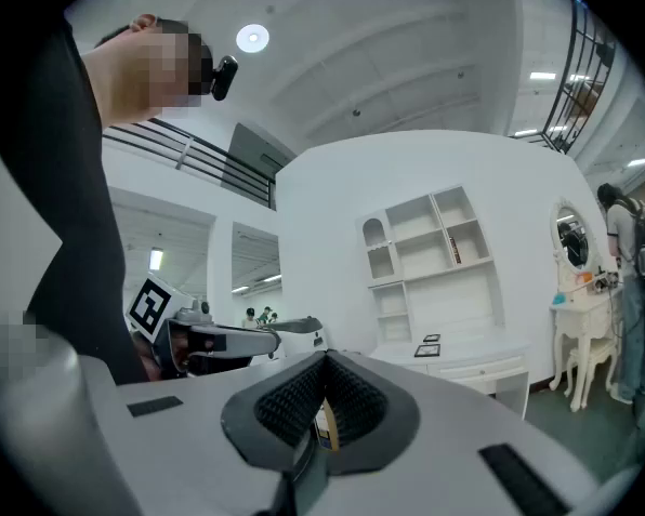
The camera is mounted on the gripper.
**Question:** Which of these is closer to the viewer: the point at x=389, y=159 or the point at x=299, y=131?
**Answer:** the point at x=389, y=159

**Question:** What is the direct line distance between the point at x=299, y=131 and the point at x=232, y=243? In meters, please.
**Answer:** around 3.17 m

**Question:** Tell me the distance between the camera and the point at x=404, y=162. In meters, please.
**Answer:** around 1.52 m

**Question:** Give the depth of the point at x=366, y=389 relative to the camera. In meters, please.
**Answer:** around 0.06 m

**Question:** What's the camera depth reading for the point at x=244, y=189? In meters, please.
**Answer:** around 2.31 m

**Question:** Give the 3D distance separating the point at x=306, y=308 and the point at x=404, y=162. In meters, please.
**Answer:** around 2.01 m

